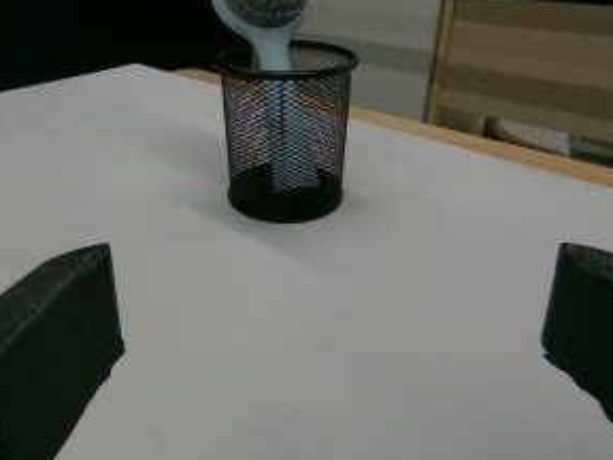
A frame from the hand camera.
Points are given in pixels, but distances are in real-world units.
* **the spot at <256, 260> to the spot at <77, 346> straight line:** 7.6 in
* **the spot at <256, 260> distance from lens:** 10.6 in
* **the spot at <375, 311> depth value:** 9.2 in
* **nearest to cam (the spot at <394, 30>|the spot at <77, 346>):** the spot at <77, 346>
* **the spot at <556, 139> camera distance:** 72.3 in
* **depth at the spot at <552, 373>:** 8.0 in
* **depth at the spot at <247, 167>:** 11.6 in
